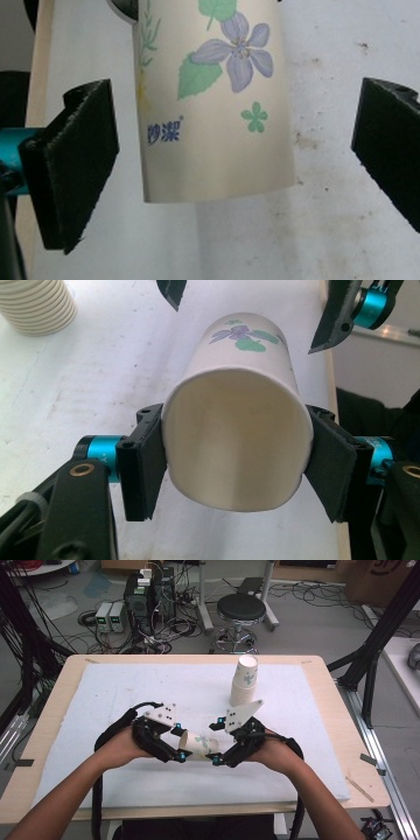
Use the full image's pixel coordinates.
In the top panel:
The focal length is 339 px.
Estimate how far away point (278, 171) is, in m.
0.10
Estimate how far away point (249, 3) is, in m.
0.10
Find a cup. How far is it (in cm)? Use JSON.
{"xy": [213, 80], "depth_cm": 9.8}
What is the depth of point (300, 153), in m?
0.23
